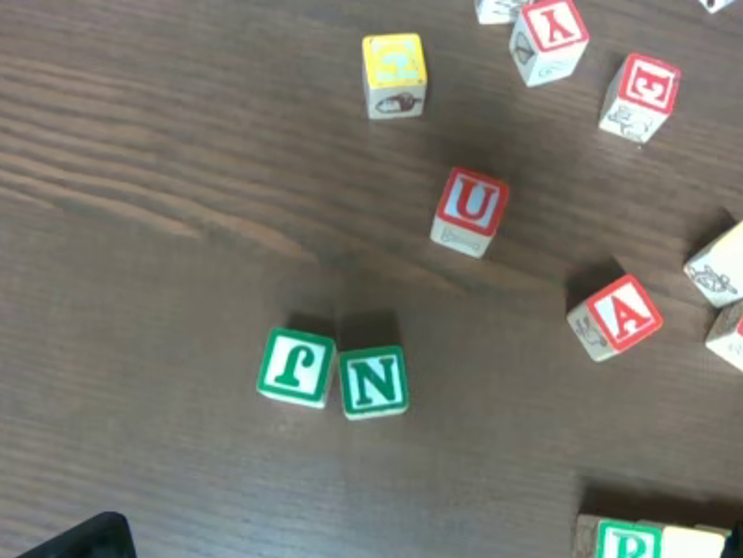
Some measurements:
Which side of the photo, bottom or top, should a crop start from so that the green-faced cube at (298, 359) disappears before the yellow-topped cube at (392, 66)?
Bottom
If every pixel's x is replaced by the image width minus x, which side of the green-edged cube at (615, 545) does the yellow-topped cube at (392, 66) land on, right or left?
Right
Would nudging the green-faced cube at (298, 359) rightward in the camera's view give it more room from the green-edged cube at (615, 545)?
No
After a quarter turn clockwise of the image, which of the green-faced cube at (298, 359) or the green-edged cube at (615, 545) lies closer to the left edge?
The green-edged cube
